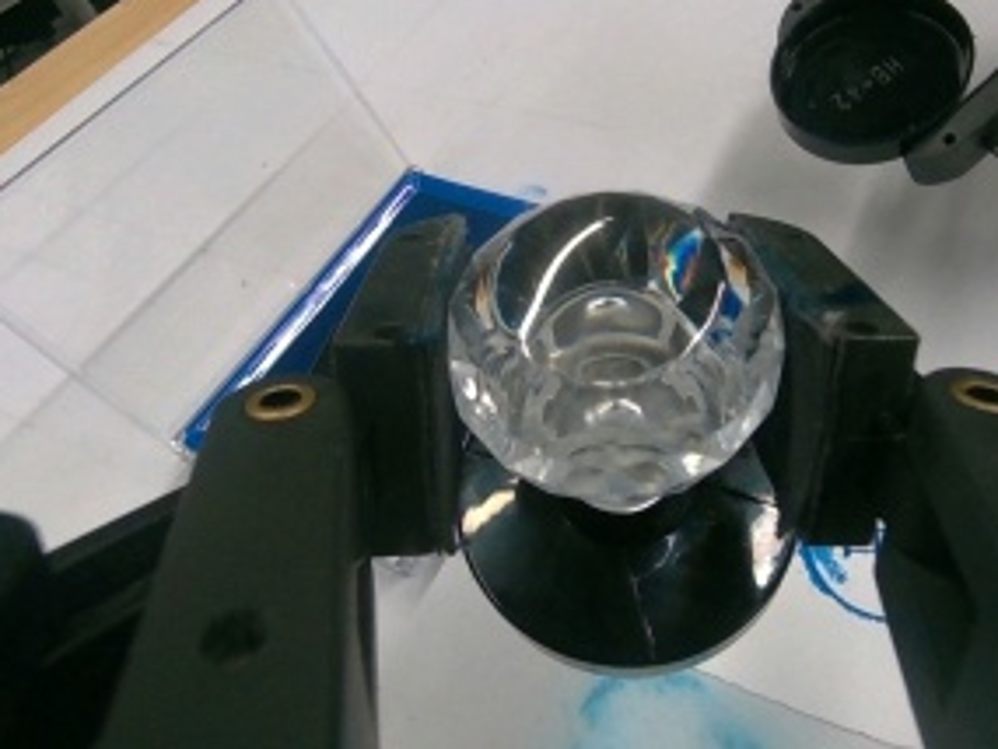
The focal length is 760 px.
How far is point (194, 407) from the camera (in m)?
0.25
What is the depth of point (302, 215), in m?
0.32
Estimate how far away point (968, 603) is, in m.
0.06
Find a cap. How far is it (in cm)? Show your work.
Location: (873, 71)
Endpoints: (789, 134), (959, 10)
Span in pixels = √((959 − 789)² + (134 − 10)²) = 210 px
Physical span ≈ 5.6 cm
Depth = focal length × physical span ÷ span in pixels = 760 × 5.6 ÷ 210 = 20.3 cm
